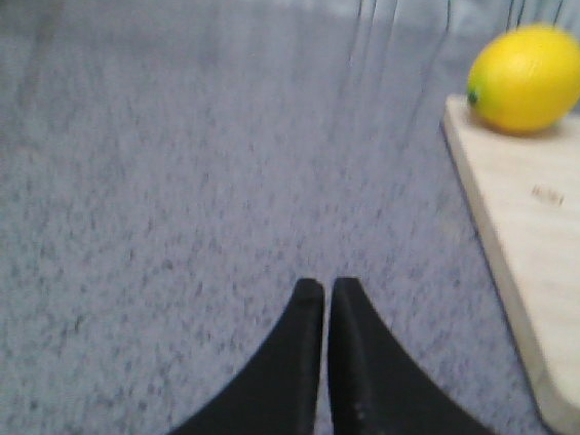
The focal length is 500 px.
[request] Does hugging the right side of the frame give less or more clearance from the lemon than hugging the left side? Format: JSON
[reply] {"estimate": "less"}
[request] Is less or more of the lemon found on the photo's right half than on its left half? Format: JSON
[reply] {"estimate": "more"}
